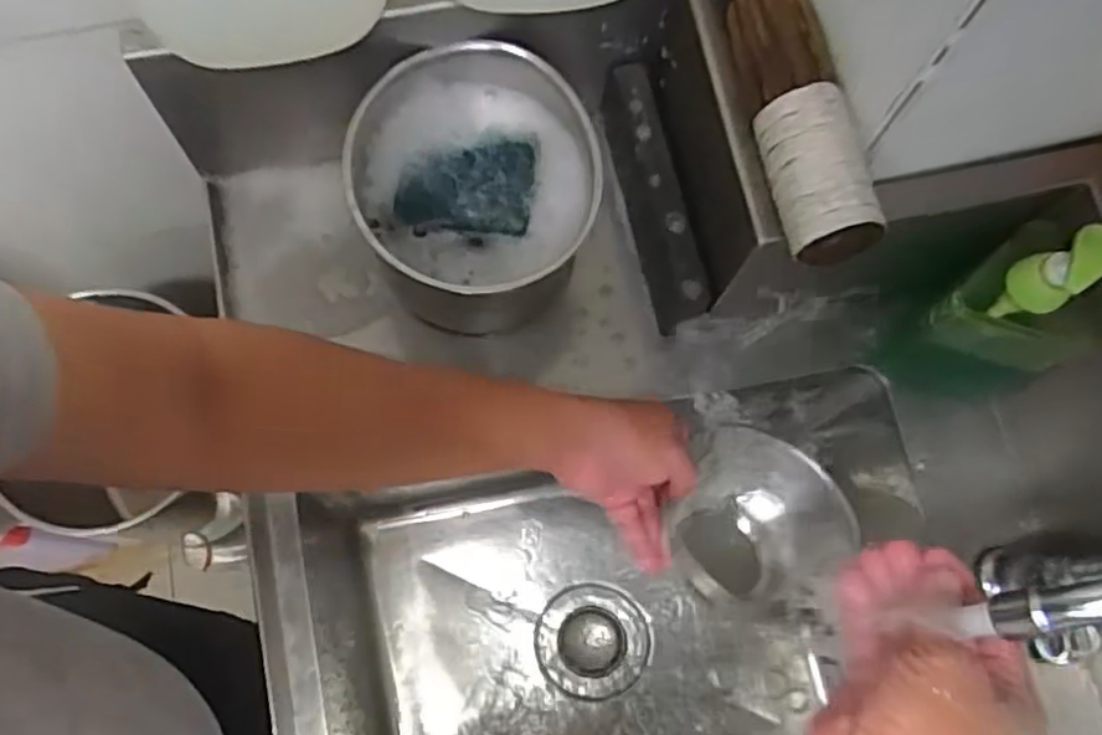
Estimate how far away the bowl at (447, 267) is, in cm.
58.8
